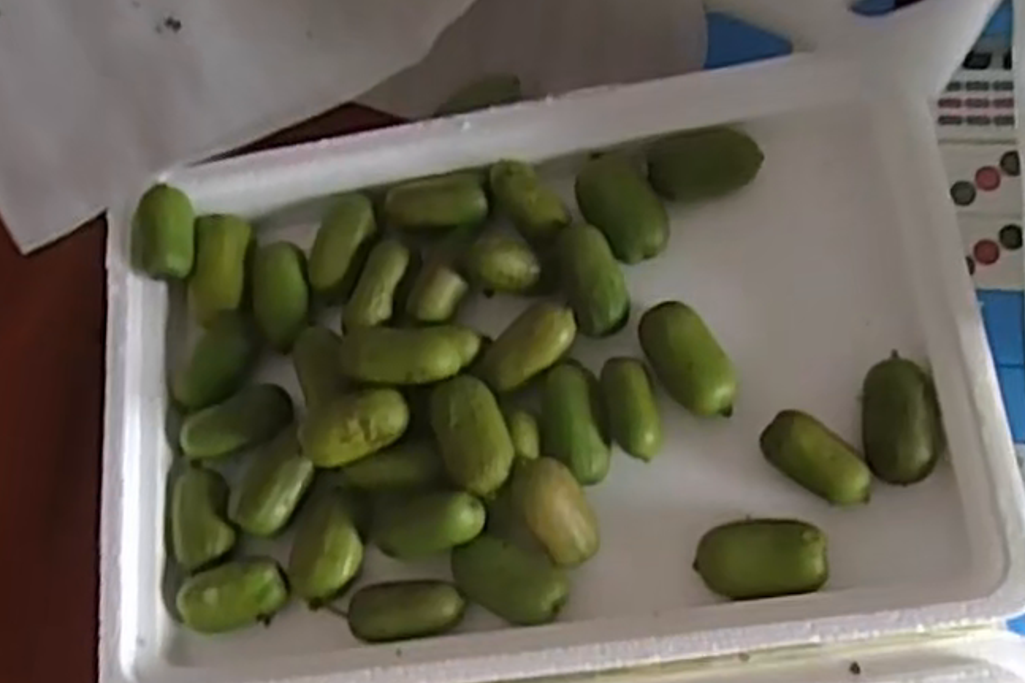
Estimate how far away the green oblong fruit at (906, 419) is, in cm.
40.5
